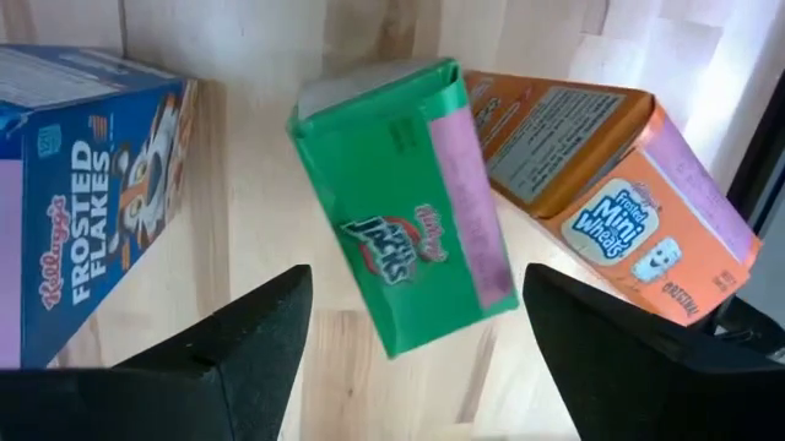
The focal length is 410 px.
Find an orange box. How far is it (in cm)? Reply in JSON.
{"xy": [613, 173], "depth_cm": 10.5}
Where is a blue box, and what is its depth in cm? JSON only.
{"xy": [86, 208], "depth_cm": 10.8}
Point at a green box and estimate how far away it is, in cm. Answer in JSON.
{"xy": [405, 208], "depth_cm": 9.9}
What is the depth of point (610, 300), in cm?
8.4
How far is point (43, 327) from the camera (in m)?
0.101
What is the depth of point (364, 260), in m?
0.104
